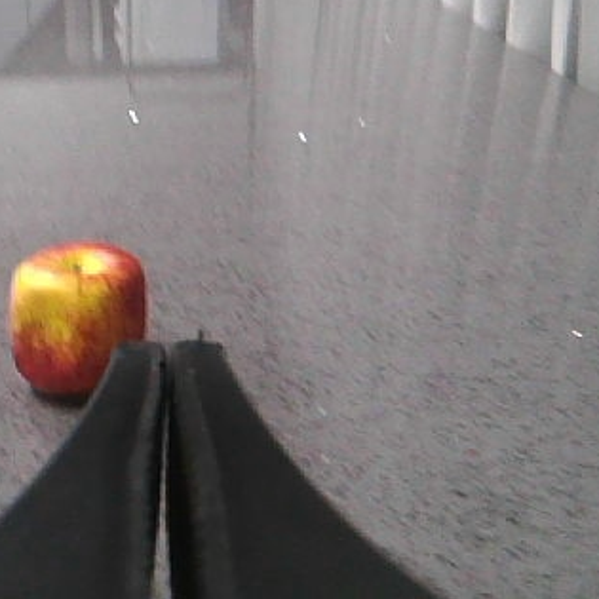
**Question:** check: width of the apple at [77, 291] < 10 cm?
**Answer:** Yes

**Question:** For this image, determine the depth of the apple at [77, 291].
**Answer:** 44.3 cm

